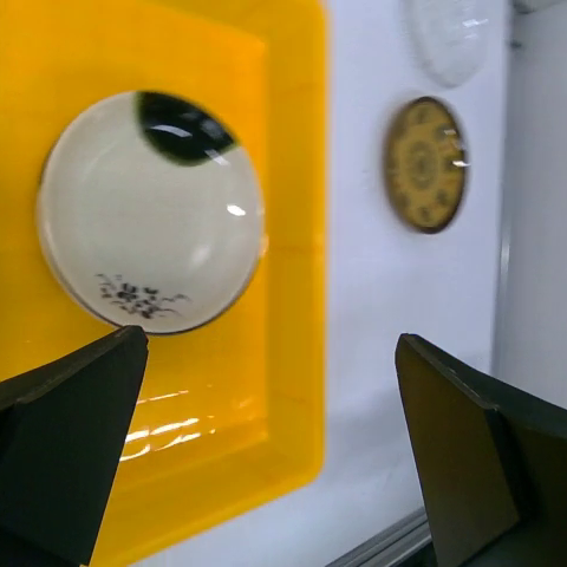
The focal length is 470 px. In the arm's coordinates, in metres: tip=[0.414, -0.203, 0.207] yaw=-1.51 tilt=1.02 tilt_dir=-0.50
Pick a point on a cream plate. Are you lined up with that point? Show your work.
Cream plate: pixel (151, 206)
Going straight down, the gripper lands at: (95, 298)
Error right in the picture ≈ 0.041 m
Error up in the picture ≈ 0.057 m
Picture right, in the arm's axes = (cos(yaw), sin(yaw)) = (cos(-1.51), sin(-1.51)) = (0.061, -0.998)
Picture up, in the arm's axes = (-sin(yaw), cos(yaw)) = (0.998, 0.061)
Move = error right × picture right + error up × picture up = 0.041 × (0.061, -0.998) + 0.057 × (0.998, 0.061) = (0.059, -0.037) m
Goal = tip + move = (0.414, -0.203) + (0.059, -0.037) = (0.473, -0.240) m
Length of the move = √(0.059² + (-0.037)²) = 0.070 m
Lined up (within 0.02 m)? 0.070 ≥ 0.02, so no
